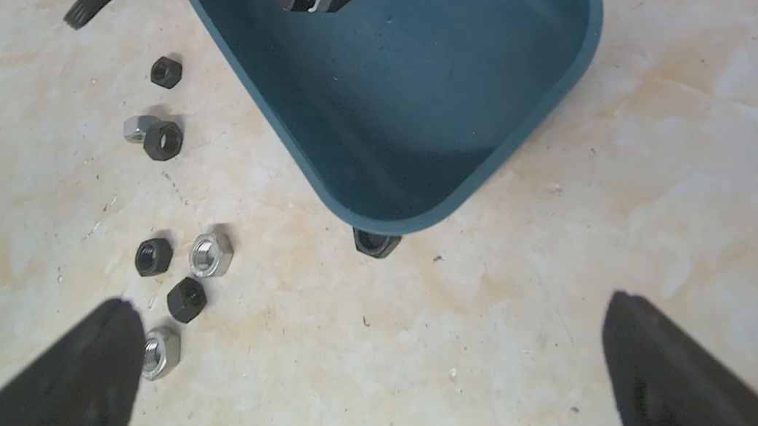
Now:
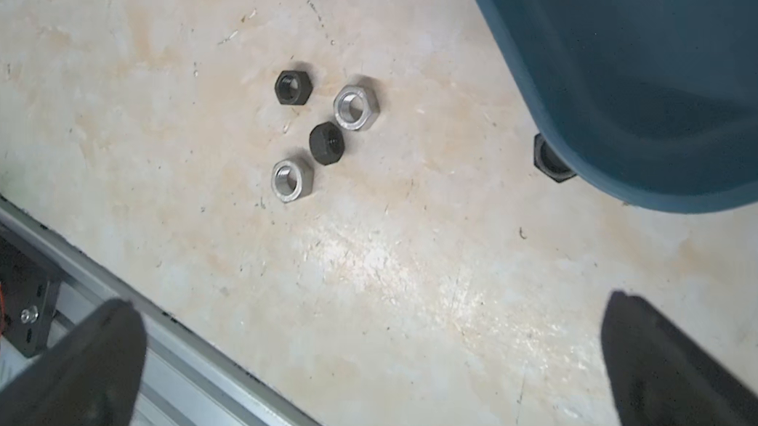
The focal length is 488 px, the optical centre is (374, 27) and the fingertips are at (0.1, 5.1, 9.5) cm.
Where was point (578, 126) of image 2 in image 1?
[372, 200]
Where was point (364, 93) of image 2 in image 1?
[216, 238]
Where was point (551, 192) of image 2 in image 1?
[380, 272]
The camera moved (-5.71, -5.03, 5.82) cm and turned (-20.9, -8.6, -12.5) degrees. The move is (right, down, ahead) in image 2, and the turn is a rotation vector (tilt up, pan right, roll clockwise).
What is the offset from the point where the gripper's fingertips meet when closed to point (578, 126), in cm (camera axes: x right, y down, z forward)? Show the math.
Same point in image 1: (372, 200)
Lens distortion: small
Without the rotation = (372, 200) rotated by (20.9, 8.6, 12.5) degrees = (427, 20)
Disparity in x = 427 - 578 = -151 px
Pixels from centre = 427 - 374 = 53 px
Depth = (focal length · move right - pixels from centre · move ahead) / disparity = (488 · (-5.71) - 53 · 5.82) / (-151) = (-2786.48 - 308.46) / (-151) = -3094.94 / (-151) = 20.5 cm
Right of the camera ≈ 8.6 cm
Down from the camera ≈ 3.9 cm
Offset = (right, down, depth) - fingertips = (8.6, 3.9, 20.5) - (0.1, 5.1, 9.5) = (8.5, -1.2, 11.0) cm
Between the fingers? no
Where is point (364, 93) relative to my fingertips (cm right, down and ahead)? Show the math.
Same point in image 1: (216, 238)
Lens distortion: small
Without the rotation = (216, 238) rotated by (20.9, 8.6, 12.5) degrees = (283, 19)
Disparity in x = 283 - 364 = -81 px
Pixels from centre = 283 - 374 = -91 px
Depth = (focal length · move right - pixels from centre · move ahead) / disparity = (488 · (-5.71) - (-91) · 5.82) / (-81) = (-2786.48 - (-529.62)) / (-81) = -2256.86 / (-81) = 27.9 cm
Right of the camera ≈ -0.6 cm
Down from the camera ≈ 3.5 cm
Offset = (right, down, depth) - fingertips = (-0.6, 3.5, 27.9) - (0.1, 5.1, 9.5) = (-0.7, -1.6, 18.4) cm
Between the fingers? no
